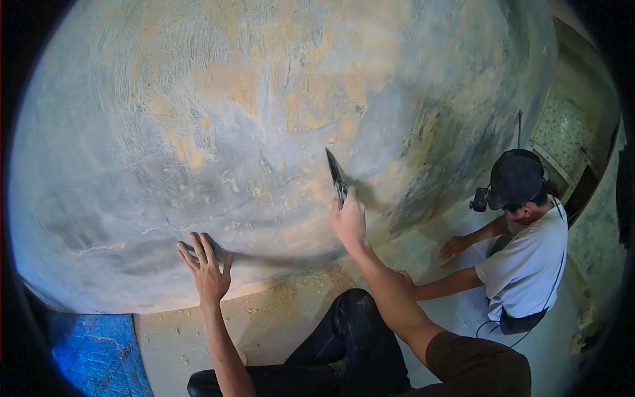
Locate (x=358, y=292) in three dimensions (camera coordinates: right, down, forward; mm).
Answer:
(109, 288, 559)

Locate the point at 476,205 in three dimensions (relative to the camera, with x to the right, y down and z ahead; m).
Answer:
(0.507, 0.028, 0.527)

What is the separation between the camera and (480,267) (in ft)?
1.550

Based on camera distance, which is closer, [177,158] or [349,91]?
[177,158]

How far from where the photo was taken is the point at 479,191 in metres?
0.564

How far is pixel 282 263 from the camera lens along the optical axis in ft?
1.975

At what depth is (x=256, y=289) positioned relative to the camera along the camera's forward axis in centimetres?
64.5

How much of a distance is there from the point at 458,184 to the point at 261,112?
0.961 meters

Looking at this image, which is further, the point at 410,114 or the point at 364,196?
the point at 364,196

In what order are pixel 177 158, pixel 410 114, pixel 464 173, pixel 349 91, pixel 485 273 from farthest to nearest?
1. pixel 464 173
2. pixel 485 273
3. pixel 410 114
4. pixel 349 91
5. pixel 177 158

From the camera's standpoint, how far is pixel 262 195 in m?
0.382

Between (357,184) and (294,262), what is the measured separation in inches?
12.73

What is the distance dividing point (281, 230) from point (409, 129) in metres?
0.392

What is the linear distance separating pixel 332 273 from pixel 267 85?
0.681 metres

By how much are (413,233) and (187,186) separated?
96.8 cm

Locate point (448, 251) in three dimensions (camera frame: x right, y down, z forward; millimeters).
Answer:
(628, 269, 842)

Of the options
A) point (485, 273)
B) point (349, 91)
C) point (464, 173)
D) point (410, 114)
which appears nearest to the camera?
point (349, 91)

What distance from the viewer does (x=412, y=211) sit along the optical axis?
2.540 ft

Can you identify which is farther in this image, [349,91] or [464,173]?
[464,173]

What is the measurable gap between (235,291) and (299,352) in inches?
11.74

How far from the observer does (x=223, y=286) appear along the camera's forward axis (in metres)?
0.397

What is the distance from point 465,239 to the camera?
2.773 feet

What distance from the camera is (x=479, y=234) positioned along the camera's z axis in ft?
2.781
